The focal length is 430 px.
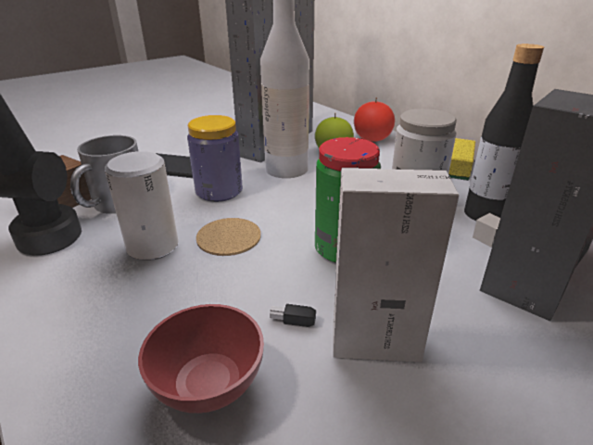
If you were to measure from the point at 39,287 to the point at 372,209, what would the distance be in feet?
1.324

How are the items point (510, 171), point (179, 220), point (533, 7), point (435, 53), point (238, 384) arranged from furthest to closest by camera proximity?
point (435, 53)
point (533, 7)
point (179, 220)
point (510, 171)
point (238, 384)

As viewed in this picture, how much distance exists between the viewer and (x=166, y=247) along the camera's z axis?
0.536 m

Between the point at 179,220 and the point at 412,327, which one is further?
the point at 179,220

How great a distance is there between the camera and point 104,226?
1.987 feet

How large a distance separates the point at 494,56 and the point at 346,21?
39.7cm

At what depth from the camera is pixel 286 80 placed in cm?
64.5

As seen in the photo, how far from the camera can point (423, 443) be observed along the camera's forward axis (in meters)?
0.336

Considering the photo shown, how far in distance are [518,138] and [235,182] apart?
0.392 m

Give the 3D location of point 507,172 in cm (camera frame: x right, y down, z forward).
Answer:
(27.6, -6.5, 56.3)

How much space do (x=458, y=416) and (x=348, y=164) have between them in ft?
0.842

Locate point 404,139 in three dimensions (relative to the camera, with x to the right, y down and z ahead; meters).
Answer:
(0.149, -0.114, 0.592)

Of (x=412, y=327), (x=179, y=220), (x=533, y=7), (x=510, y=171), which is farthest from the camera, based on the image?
(x=533, y=7)

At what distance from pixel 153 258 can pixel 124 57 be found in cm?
152.4

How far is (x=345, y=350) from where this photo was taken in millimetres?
401

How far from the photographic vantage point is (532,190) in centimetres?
40.3

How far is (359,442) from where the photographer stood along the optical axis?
0.337m

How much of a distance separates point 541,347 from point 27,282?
0.563 metres

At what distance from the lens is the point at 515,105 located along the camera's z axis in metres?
0.527

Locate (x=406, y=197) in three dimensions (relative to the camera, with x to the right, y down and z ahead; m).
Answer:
(0.080, -0.018, 0.311)

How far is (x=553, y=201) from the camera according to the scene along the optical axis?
39.5 cm

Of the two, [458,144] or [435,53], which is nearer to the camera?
[458,144]

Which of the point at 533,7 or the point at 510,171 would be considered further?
the point at 533,7
